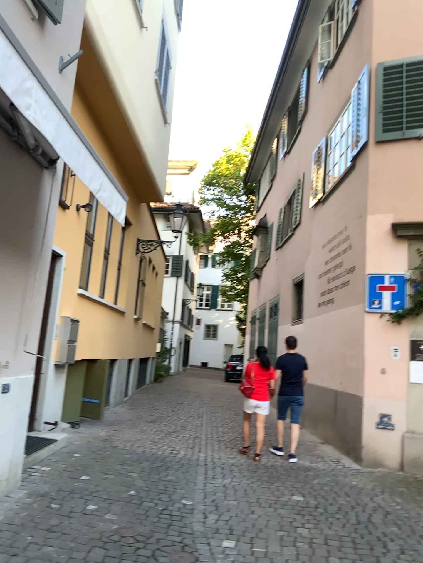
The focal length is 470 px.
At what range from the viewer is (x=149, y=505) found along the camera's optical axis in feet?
13.6

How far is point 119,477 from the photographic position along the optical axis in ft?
15.7

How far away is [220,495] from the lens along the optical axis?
4.61 metres

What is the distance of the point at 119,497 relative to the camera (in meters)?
4.24

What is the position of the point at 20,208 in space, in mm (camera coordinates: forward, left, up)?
(3934, 1600, 559)

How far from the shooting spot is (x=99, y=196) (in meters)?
3.69

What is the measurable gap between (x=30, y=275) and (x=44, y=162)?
3.41 ft

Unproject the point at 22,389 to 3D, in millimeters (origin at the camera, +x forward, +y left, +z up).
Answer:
(4172, 1678, -1014)

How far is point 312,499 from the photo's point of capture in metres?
4.74

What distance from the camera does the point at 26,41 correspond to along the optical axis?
3.93 meters

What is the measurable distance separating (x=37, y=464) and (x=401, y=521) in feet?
11.8

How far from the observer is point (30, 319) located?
13.8 feet

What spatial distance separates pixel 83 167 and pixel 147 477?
335cm

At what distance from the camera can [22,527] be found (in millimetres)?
3359

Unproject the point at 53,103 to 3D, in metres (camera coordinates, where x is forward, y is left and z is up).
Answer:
(2.47, 0.83, 0.91)
